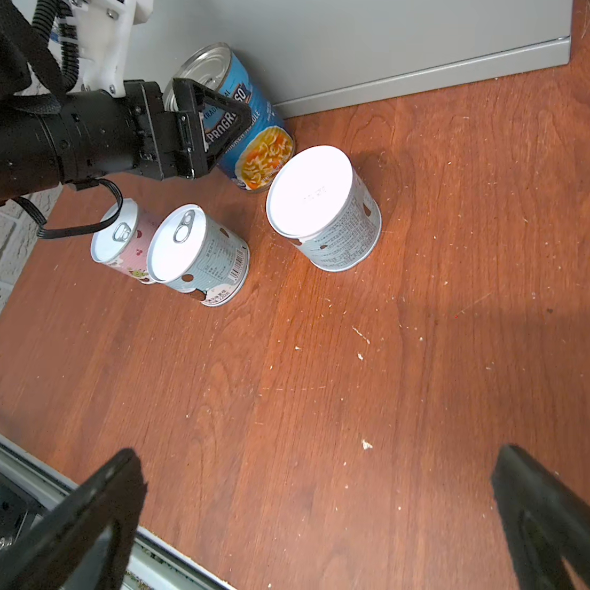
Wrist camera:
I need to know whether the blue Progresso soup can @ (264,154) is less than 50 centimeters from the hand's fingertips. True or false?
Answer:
True
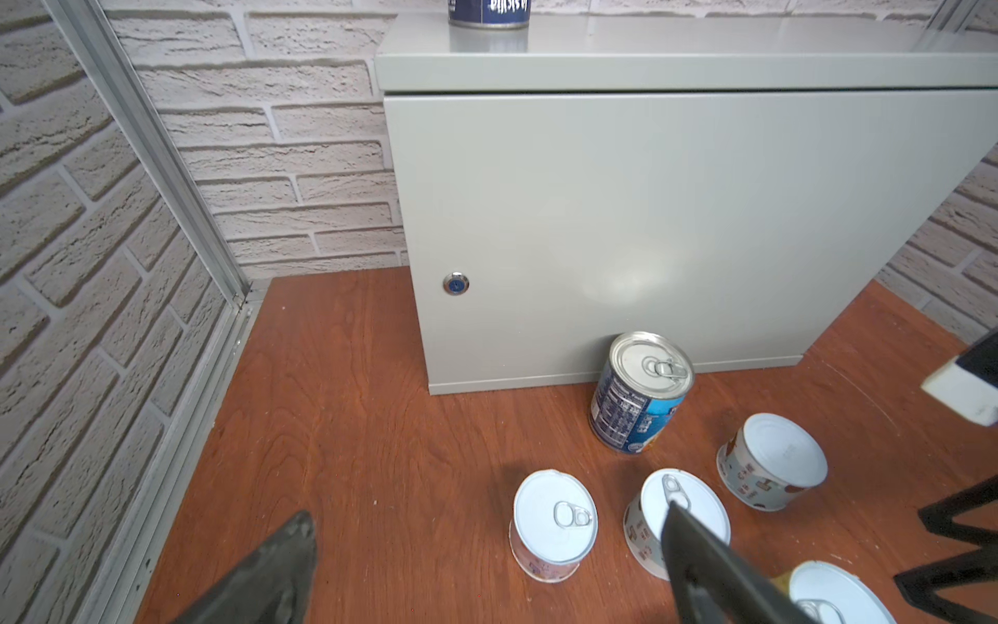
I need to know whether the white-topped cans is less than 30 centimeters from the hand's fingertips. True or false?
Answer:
True
